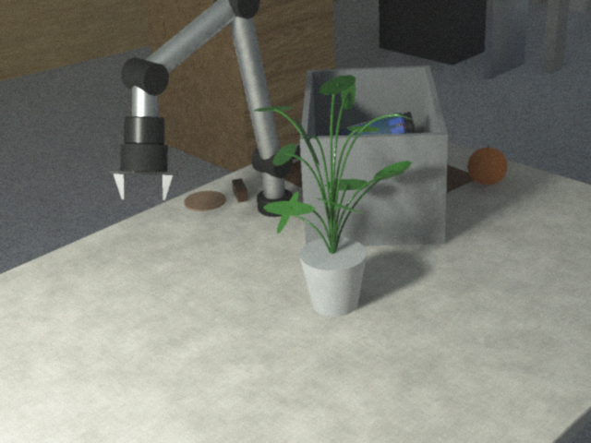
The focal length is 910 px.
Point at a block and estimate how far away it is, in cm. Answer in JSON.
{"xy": [239, 190], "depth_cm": 189.4}
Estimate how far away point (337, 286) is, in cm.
147.3
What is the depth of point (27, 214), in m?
3.597
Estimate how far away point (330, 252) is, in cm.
150.2
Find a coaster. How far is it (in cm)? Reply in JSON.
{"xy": [204, 200], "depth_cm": 191.3}
